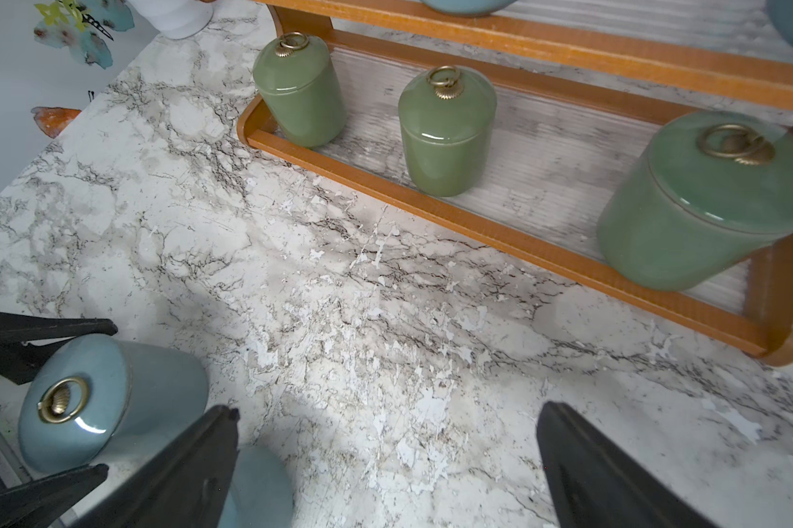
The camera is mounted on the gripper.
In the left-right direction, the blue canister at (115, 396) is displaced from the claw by 6.8 inches to the left.
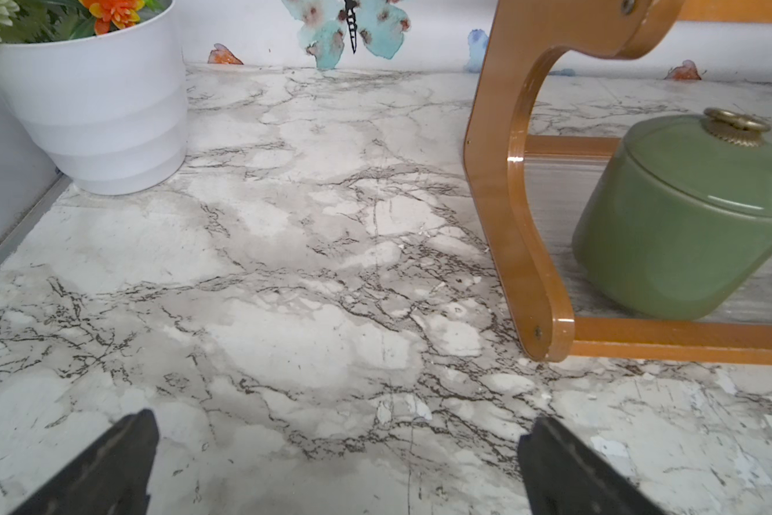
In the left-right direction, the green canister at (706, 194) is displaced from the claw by 6.0 inches to the right.
